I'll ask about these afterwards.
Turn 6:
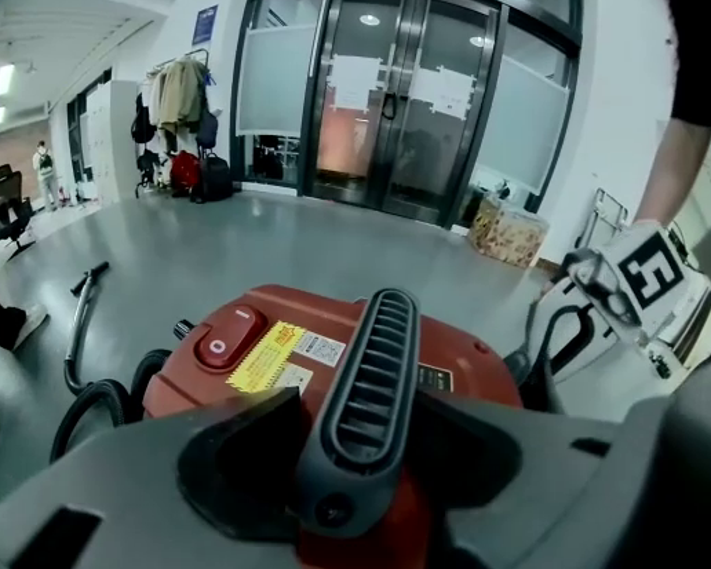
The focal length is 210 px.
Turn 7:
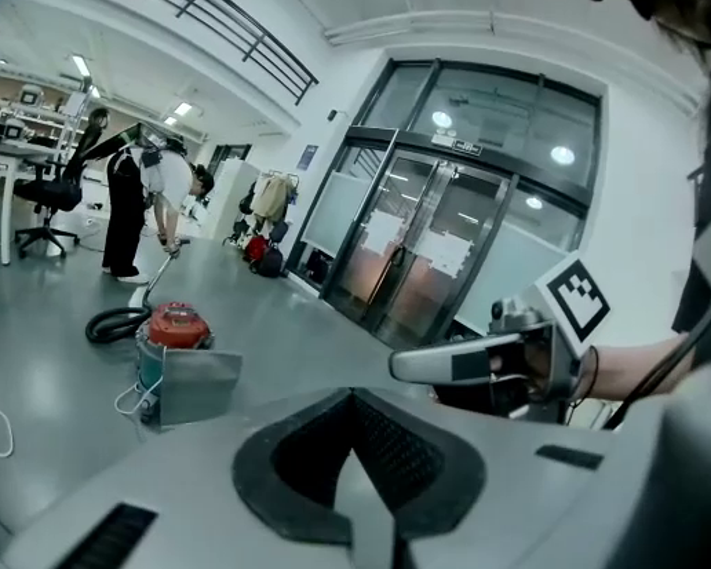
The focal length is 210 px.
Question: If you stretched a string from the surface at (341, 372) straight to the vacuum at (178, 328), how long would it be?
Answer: 1.33 m

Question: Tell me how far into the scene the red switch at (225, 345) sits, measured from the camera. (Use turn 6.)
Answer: 0.12 m

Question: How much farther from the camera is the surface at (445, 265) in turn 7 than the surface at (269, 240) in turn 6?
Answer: 1.09 m

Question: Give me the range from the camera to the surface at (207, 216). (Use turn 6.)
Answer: 1.44 m

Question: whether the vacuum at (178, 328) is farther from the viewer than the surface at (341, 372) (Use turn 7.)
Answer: no

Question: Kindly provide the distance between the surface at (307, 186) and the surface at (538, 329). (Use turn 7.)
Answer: 3.50 m

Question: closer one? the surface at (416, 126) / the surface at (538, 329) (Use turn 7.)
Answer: the surface at (538, 329)

